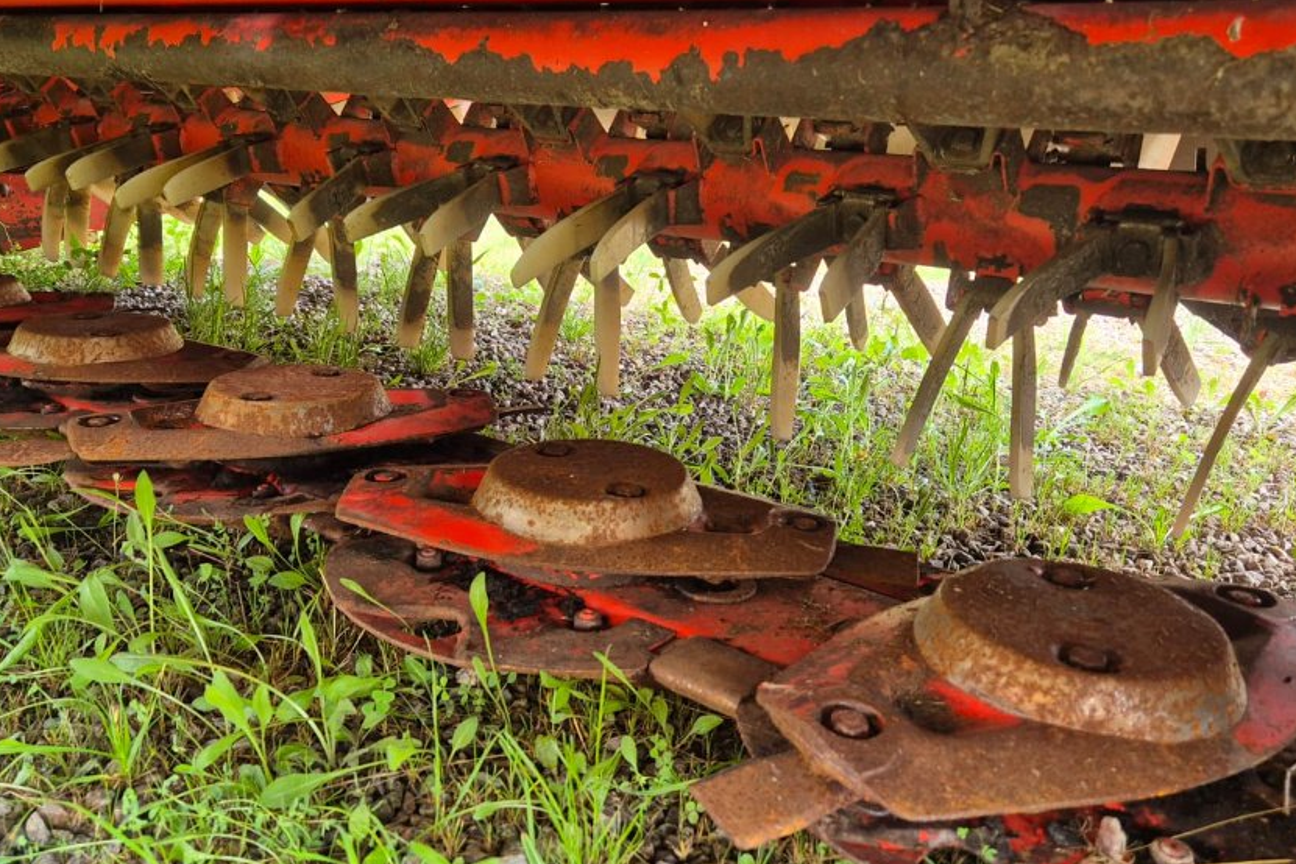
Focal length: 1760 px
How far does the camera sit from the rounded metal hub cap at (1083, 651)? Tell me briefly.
104.6cm or so.
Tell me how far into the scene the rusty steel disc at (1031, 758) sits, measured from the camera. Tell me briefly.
About 99.0cm.
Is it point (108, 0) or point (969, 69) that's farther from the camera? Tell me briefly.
That would be point (108, 0).
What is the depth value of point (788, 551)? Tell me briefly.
123.2cm.
